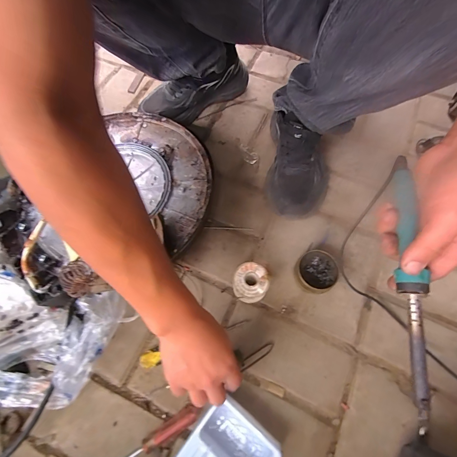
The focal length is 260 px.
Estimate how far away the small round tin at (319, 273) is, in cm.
42.8
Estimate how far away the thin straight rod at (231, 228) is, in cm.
48.4
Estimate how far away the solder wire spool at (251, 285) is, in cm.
41.4
